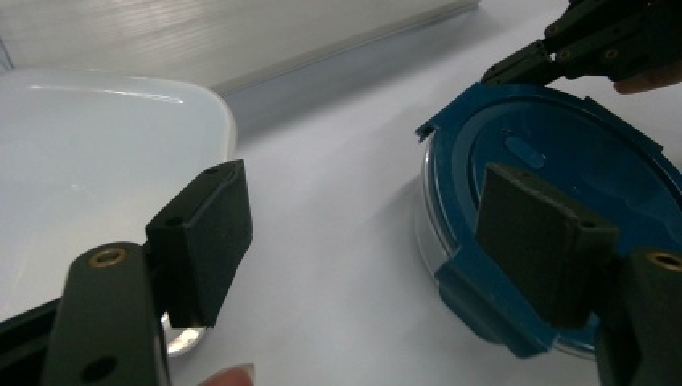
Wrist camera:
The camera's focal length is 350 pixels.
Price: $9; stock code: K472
Q: How far into the scene is point (499,116), counting from the camera (cm)? No need to be exact. Digits only.
A: 19
Q: need distance the point at (97,161) to the blue lid at (563,161)
(in cm) No need to be exact. Digits only.
A: 24
Q: What is the distance between the camera and the blue lid at (563,161) (cm)? No need to be exact. Digits only.
A: 18
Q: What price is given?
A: $9
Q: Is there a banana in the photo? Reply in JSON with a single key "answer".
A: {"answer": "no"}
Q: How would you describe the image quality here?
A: The image is somewhat soft and grainy, with dim, cool lighting.
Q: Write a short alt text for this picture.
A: Black gripper jaws reach toward a round container with a blue lid, beside a white dish on a pale surface.
